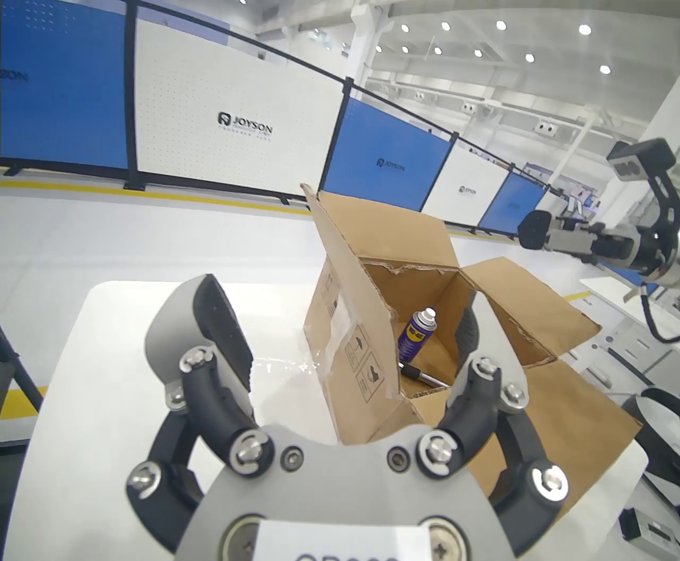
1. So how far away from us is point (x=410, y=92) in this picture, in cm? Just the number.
616
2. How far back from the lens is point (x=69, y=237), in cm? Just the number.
122
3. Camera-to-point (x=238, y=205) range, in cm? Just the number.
210
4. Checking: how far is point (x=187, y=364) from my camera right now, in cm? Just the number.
7
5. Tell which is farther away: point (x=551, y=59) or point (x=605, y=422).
point (x=551, y=59)
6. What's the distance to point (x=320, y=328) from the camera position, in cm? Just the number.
39
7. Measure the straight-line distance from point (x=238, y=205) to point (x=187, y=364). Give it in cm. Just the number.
229
